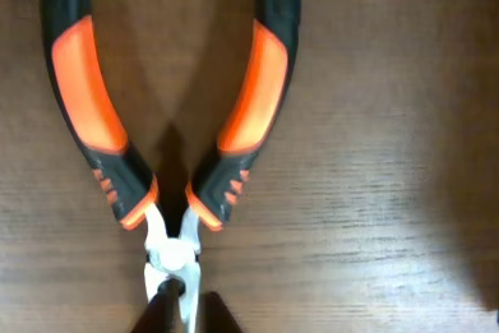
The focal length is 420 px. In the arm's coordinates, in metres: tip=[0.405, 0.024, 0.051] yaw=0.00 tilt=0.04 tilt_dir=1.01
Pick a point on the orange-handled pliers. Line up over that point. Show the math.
Orange-handled pliers: pixel (125, 176)
Going straight down, the gripper lands at: (184, 208)
Offset right in the picture ≈ -0.018 m
Offset up in the picture ≈ 0.018 m
Picture right, in the arm's axes = (cos(yaw), sin(yaw)) = (cos(0.00), sin(0.00)) = (1.000, 0.000)
Picture up, in the arm's axes = (-sin(yaw), cos(yaw)) = (0.000, 1.000)
Move = offset right * picture right + offset up * picture up = -0.018 * (1.000, 0.000) + 0.018 * (0.000, 1.000) = (-0.018, 0.018) m
New position = tip + move = (0.405, 0.024) + (-0.018, 0.018) = (0.387, 0.042) m
Distance to move = sqrt((-0.018)^2 + 0.018^2) = 0.025 m
Lined up before the move (within 0.02 m)? 0.025 >= 0.02, so no
